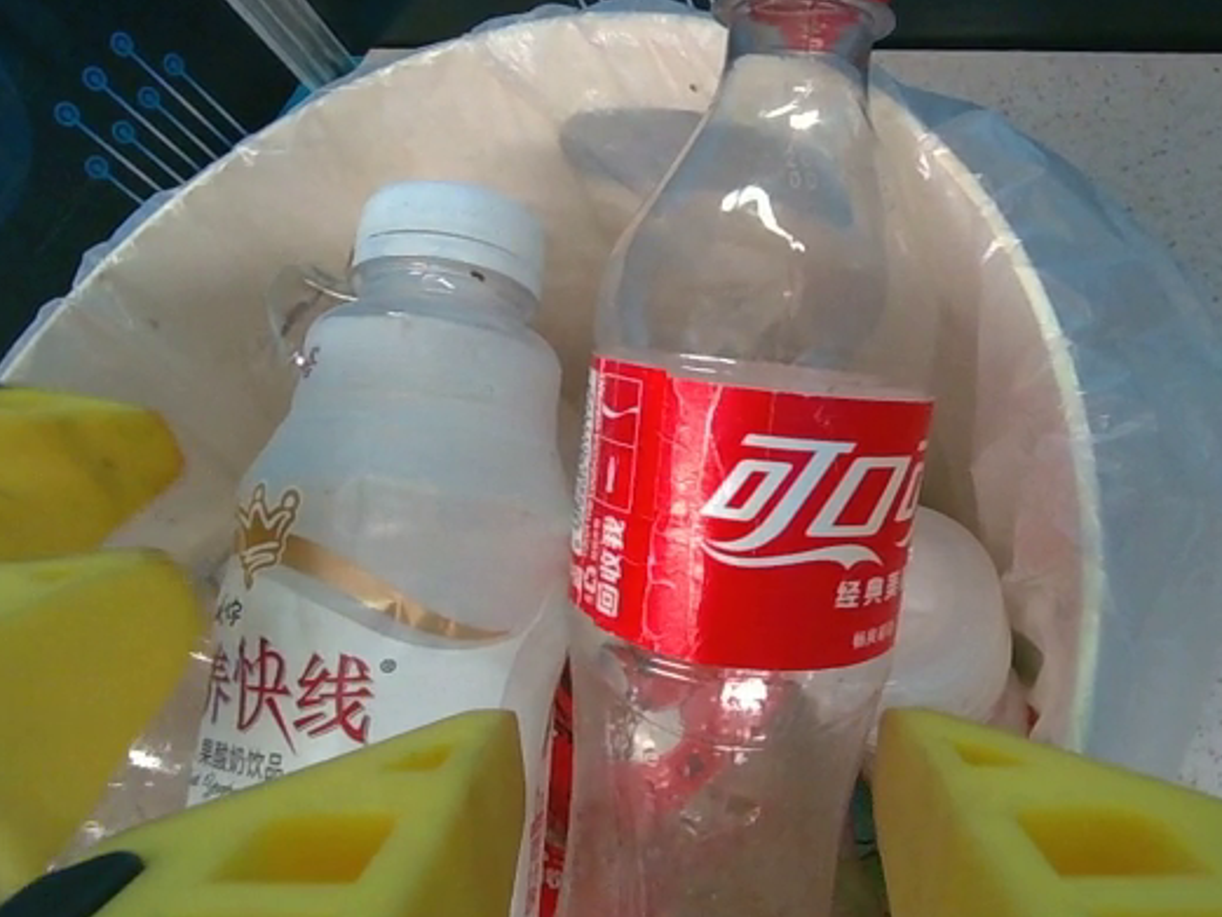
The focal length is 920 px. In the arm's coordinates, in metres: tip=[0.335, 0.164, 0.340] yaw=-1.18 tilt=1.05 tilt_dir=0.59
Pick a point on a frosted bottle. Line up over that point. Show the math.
Frosted bottle: at (399, 477)
Spot straight below the gripper: (846, 846)
Offset right in the picture: about -0.065 m
Offset up in the picture: about 0.058 m
Picture right, in the arm's axes = (cos(yaw), sin(yaw)) = (cos(-1.18), sin(-1.18)) = (0.381, -0.925)
Picture up, in the arm's axes = (-sin(yaw), cos(yaw)) = (0.925, 0.381)
Move = offset right * picture right + offset up * picture up = -0.065 * (0.381, -0.925) + 0.058 * (0.925, 0.381) = (0.029, 0.082) m
New position = tip + move = (0.335, 0.164) + (0.029, 0.082) = (0.364, 0.246) m
Distance to move = sqrt(0.029^2 + 0.082^2) = 0.087 m
Lined up already (within 0.02 m)? 0.087 >= 0.02, so no
